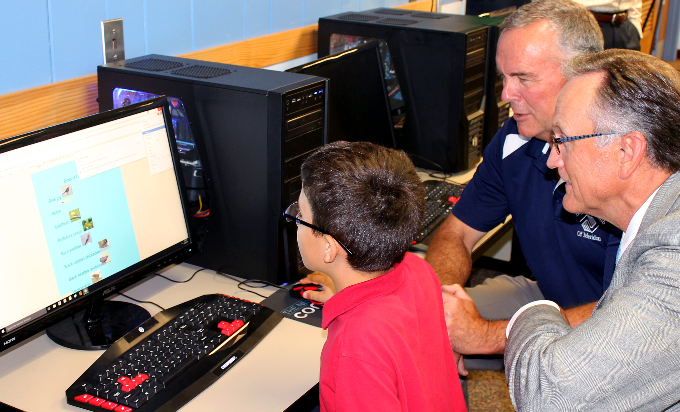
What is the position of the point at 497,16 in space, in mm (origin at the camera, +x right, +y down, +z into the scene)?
(593, -711, 2296)

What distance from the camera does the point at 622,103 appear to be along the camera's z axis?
1.03m

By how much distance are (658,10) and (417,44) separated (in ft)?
14.9

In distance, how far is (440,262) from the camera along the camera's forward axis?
1603 mm

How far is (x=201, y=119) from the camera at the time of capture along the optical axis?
140 cm

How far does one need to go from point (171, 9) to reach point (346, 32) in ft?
2.25

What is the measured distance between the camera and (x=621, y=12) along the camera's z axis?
3.18 metres

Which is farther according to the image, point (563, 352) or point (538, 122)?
point (538, 122)

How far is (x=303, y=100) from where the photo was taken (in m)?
1.34

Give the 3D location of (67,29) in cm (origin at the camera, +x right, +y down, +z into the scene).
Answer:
(-64, -41, 144)

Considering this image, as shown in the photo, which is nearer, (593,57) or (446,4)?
(593,57)

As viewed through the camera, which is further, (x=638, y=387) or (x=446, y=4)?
(x=446, y=4)

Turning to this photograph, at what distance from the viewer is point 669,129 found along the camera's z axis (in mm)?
1010

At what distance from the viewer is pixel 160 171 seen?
1.32 m

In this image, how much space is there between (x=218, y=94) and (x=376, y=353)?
0.73m

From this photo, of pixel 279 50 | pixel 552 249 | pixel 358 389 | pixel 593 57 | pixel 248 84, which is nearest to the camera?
pixel 358 389

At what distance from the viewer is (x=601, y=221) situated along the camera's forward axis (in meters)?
1.48

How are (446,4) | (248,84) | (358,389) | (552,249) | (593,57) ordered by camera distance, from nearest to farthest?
(358,389) < (593,57) < (248,84) < (552,249) < (446,4)

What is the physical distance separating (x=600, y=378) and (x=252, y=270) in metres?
0.82

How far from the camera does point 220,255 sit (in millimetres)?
1478

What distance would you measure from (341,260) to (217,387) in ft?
1.04

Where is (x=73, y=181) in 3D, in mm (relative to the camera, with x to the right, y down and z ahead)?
(-498, -46, 1143)

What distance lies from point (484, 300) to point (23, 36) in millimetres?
1344
